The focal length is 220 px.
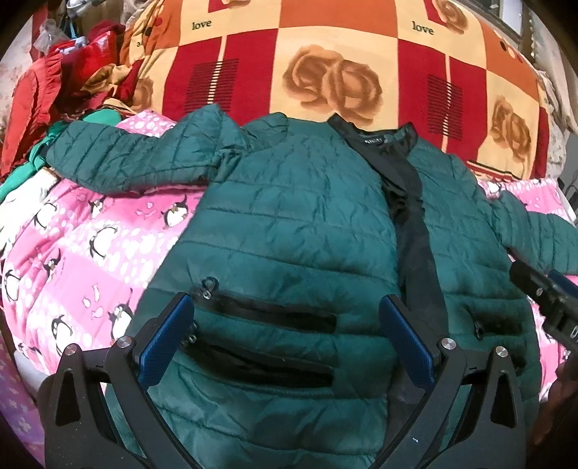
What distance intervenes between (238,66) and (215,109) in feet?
0.646

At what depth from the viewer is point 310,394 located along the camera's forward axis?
4.66 inches

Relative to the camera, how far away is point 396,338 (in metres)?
0.087

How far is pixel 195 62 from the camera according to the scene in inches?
14.70

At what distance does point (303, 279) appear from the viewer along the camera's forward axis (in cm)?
17.5

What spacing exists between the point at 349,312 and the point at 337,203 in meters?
0.120

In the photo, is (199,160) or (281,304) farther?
(199,160)

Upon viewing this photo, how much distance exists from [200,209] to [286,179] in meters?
0.101

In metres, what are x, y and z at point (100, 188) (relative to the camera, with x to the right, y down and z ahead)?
(-0.288, -0.075, 0.251)

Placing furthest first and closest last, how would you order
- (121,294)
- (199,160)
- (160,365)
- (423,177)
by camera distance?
(423,177) > (199,160) > (121,294) > (160,365)

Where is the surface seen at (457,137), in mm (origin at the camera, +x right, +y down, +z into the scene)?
(381, -222, 351)

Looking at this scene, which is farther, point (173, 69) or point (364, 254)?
point (173, 69)

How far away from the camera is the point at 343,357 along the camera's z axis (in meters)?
0.135

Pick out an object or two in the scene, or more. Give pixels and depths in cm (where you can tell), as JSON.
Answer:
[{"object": "pink penguin blanket", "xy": [83, 245]}, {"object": "dark green quilted jacket", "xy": [296, 224], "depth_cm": 21.0}, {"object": "big folded quilt", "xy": [325, 61], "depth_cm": 34.1}]

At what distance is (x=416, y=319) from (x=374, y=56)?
485 millimetres

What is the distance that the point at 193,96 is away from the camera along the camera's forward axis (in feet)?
1.301

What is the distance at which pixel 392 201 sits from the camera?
0.239 metres

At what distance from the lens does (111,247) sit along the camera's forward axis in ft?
0.688
